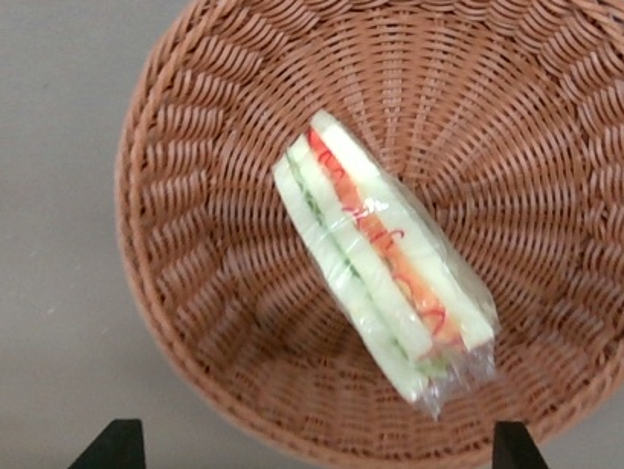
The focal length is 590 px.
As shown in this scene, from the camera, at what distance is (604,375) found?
0.301 m

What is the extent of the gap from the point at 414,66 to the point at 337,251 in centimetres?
11.4

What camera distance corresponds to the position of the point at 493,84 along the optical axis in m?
0.312

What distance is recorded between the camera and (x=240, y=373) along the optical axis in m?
0.346

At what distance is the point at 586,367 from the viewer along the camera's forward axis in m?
0.312

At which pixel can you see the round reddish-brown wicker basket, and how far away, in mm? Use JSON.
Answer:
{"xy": [562, 95], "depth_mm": 310}

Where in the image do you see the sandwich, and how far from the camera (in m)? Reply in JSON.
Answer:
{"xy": [382, 260], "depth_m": 0.261}

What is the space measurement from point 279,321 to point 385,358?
0.127m

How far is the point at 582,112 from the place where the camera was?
0.308m

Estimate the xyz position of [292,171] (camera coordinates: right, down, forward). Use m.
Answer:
(-0.010, -0.032, 0.308)

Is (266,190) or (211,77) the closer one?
(211,77)

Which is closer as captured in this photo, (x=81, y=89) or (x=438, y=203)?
(x=438, y=203)

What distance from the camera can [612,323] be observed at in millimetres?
305

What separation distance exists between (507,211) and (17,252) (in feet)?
0.988

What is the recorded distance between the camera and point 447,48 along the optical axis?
1.020 ft

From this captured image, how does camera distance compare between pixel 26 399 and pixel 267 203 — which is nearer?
pixel 267 203

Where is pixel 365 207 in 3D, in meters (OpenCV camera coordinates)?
(0.025, -0.013, 0.273)

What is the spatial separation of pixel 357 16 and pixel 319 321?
0.176 meters

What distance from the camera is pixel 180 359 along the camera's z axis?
1.081 ft
